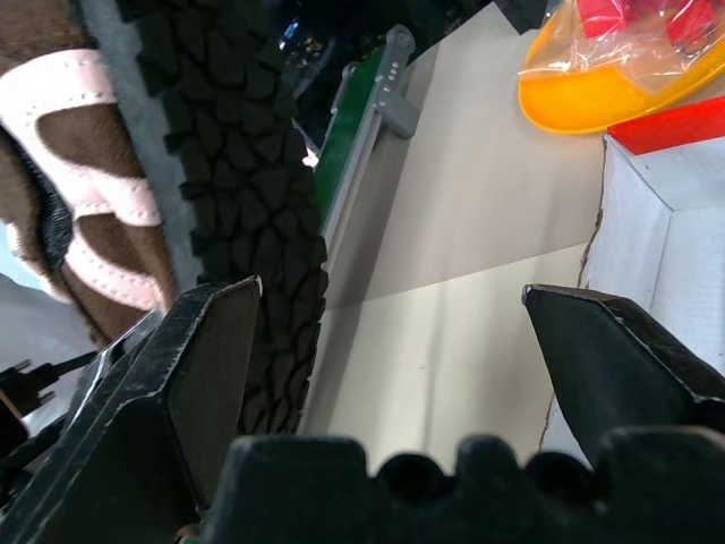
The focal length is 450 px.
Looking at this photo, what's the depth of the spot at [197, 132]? About 9.9 centimetres.
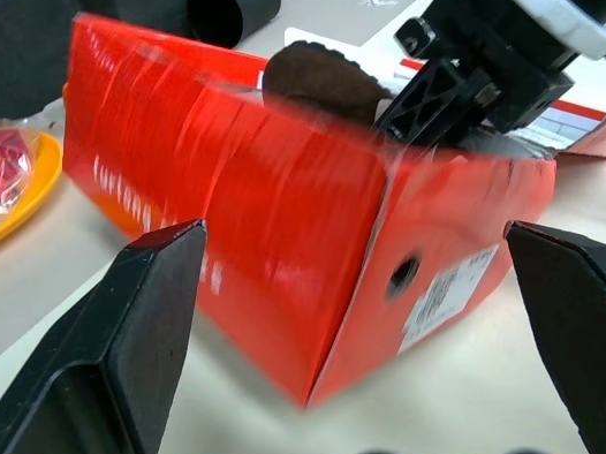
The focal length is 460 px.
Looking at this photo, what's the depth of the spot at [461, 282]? About 17.0 centimetres.
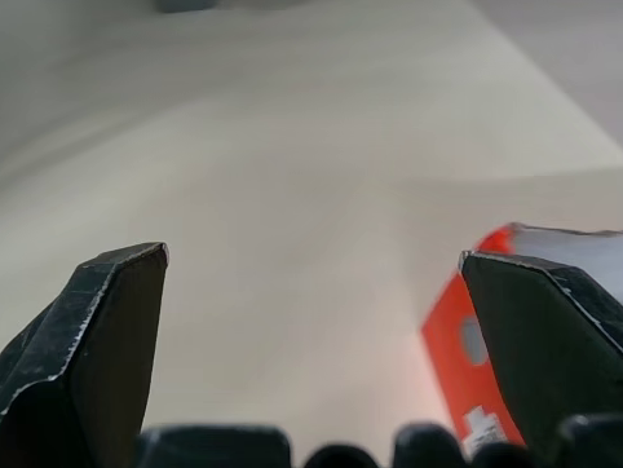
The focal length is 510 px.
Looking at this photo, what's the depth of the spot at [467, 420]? About 18.6 centimetres.
